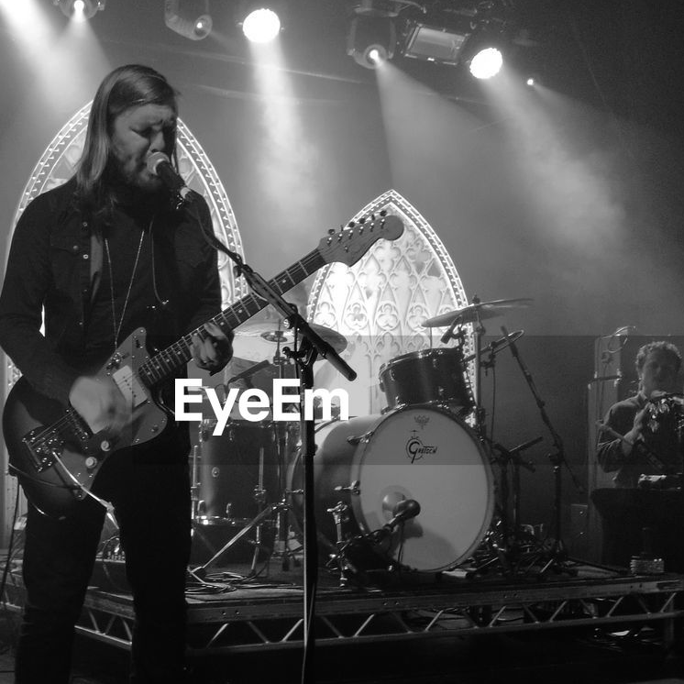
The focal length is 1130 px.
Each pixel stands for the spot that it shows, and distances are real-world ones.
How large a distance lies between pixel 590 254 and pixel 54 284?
772 centimetres

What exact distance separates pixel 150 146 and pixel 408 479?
2.87 metres

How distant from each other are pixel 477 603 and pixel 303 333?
3.24 meters

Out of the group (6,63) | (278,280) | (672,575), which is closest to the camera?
(278,280)

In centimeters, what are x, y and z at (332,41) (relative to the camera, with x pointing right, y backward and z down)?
(-9, -987, -257)

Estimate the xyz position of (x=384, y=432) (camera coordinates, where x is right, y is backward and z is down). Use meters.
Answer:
(0.21, -5.46, 0.44)

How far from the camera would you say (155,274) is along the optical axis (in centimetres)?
302

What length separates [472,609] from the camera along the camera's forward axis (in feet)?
17.9

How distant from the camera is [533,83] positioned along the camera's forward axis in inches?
403

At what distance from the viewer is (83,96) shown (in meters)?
8.86

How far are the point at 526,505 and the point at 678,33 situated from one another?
4.10 meters

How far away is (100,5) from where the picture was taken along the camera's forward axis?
807cm

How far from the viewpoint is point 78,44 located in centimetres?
885

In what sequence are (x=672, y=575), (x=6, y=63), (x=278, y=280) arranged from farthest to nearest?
(x=6, y=63) > (x=672, y=575) > (x=278, y=280)

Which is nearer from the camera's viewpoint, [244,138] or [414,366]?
[414,366]

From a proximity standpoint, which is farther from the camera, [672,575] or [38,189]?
[38,189]

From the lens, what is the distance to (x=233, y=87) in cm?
947

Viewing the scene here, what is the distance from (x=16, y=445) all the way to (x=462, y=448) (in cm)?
319

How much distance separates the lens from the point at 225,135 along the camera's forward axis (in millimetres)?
9395

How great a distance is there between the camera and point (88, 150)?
3.00m

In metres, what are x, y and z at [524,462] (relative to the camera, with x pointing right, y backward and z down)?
(1.02, -6.35, 0.68)

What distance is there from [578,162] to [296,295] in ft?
12.6

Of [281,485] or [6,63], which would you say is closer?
[281,485]
